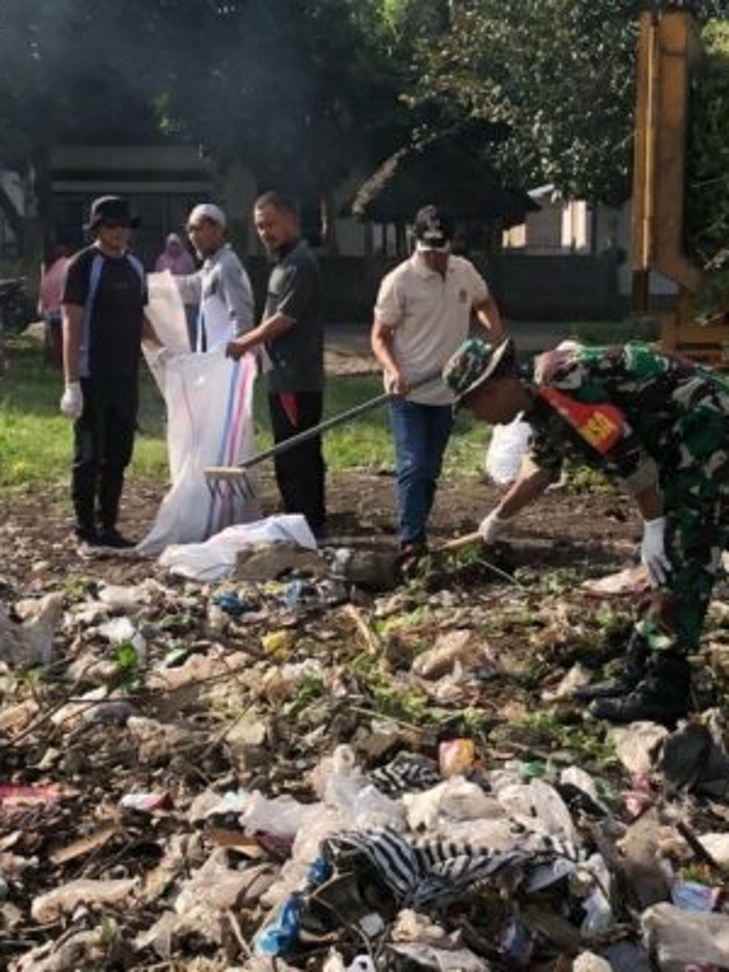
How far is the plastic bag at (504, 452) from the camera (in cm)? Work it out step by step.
Edge pixels: (516, 418), (500, 486)
Real span ≈ 38.4 cm
Span in the image = sqrt((516 - 500)^2 + (486 - 418)^2) = 70 px
Focal length ≈ 1970 px
Distance from the camera = focal length * real span / span in the image = 1970 * 38.4 / 70 = 1080.7 cm
